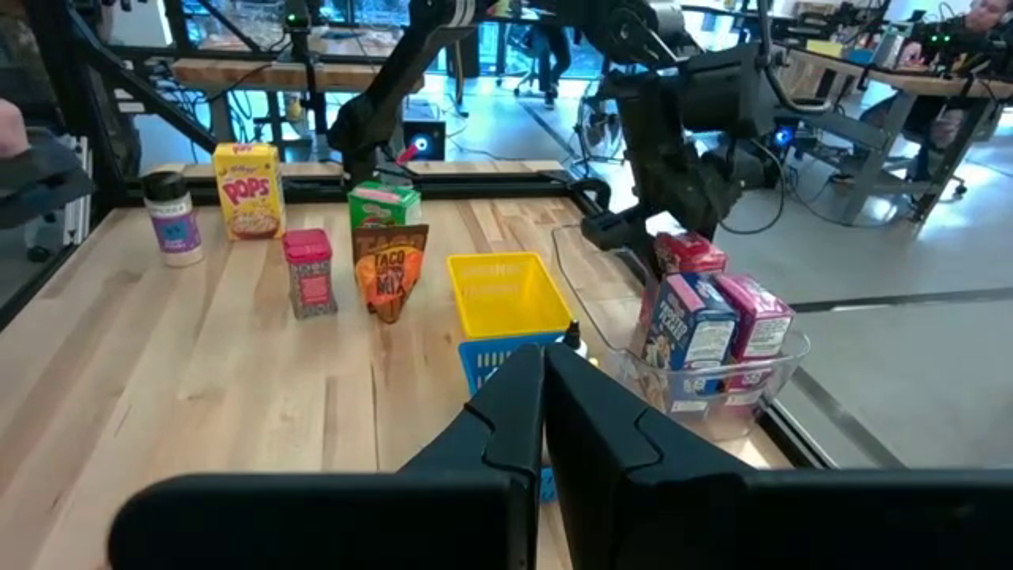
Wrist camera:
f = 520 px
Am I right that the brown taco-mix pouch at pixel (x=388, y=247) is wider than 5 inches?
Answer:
nope
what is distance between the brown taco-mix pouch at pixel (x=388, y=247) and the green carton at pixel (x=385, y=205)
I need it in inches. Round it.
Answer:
2 inches
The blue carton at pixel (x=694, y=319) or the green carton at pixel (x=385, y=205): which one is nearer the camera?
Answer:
the blue carton
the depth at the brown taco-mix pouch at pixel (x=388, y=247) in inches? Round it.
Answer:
21 inches
